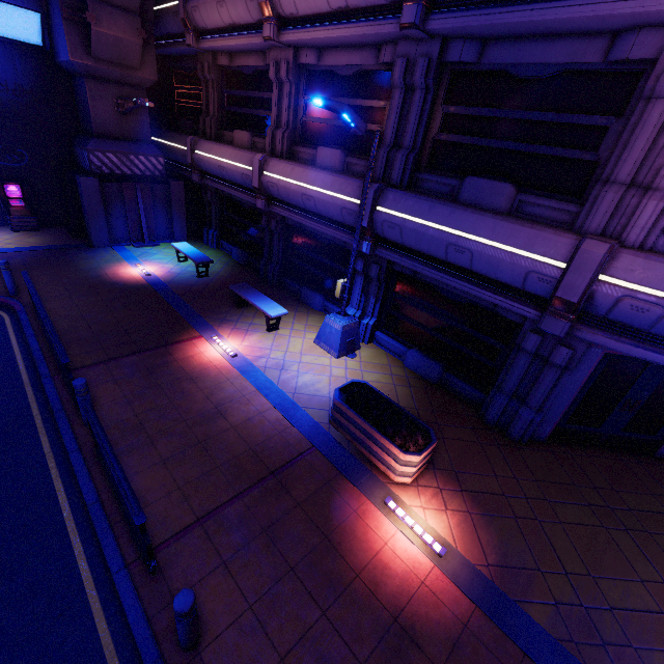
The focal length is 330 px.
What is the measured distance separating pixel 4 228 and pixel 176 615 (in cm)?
1837

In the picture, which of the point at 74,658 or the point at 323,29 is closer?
the point at 74,658

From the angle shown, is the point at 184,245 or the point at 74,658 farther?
the point at 184,245

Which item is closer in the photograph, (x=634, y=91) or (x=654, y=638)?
(x=654, y=638)

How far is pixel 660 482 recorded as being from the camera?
7480 mm

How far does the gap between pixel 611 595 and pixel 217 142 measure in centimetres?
1696

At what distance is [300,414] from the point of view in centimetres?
757

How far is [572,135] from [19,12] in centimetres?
1849

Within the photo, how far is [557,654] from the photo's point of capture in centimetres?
447

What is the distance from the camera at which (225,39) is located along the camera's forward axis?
439 inches

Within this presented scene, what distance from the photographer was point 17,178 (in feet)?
47.1

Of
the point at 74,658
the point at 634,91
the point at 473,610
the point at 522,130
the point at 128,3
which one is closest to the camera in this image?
the point at 74,658

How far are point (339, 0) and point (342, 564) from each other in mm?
11567

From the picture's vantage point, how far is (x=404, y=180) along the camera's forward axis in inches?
329

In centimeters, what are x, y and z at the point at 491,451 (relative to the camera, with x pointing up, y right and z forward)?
(-271, 360, 751)

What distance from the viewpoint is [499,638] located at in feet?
14.9

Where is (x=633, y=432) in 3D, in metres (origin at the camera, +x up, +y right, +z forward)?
(-2.41, 7.26, 8.00)

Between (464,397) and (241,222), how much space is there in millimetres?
11913

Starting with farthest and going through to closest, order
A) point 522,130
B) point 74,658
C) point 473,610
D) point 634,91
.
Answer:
1. point 522,130
2. point 634,91
3. point 473,610
4. point 74,658

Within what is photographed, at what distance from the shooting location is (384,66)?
27.5ft

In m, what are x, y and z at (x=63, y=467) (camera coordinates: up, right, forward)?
(-2.40, -4.75, 5.88)

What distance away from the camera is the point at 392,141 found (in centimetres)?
838

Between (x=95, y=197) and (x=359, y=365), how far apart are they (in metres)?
12.7
